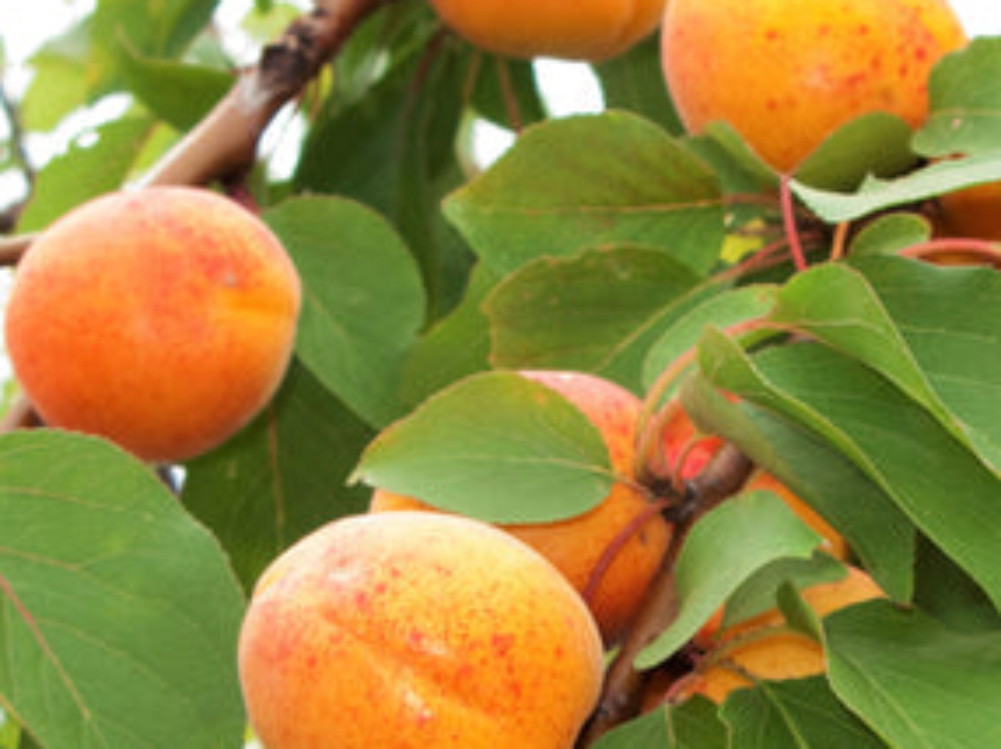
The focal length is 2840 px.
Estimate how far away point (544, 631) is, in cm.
35.9
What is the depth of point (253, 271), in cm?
43.5
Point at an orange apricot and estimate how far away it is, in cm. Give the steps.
Location: (418, 673)
Edge pixels: (250, 610), (579, 729)
Size in the image = √((579 − 250)² + (729 − 610)²) = 350 px
Physical size ≈ 4.4 cm
Depth = focal length × physical size / size in the image = 2840 × 4.4 / 350 = 35.7 cm
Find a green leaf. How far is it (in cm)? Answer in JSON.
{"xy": [106, 638], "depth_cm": 39.0}
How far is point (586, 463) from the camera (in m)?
0.383
